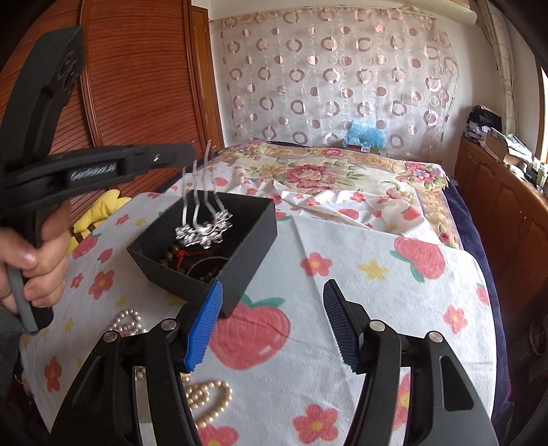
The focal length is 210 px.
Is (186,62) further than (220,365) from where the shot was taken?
Yes

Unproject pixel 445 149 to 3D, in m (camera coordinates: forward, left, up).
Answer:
(1.350, -1.592, 0.753)

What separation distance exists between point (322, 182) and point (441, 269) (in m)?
0.827

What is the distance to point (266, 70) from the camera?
5.207ft

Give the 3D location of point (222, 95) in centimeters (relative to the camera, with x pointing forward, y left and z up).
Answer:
(188.1, 53.9, 145.9)

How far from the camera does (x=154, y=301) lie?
0.205 metres

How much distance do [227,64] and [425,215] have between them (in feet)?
7.168

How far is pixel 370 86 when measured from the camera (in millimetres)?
1375

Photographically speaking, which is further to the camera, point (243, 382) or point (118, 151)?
point (243, 382)

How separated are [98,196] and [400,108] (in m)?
2.224

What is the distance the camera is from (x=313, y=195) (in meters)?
0.853

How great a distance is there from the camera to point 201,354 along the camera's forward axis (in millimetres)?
74

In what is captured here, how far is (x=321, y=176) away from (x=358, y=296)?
91.2 cm

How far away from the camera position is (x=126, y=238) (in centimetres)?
30.3

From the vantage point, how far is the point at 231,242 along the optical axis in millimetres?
259

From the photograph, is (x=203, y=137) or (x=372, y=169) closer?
(x=372, y=169)

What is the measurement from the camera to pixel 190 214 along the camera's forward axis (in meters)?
0.279

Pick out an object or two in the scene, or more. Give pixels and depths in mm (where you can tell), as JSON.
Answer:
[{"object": "strawberry-print cloth", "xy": [377, 309], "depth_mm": 177}, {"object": "black jewelry box", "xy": [247, 240], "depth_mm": 192}, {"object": "silver hair comb", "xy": [204, 231]}]
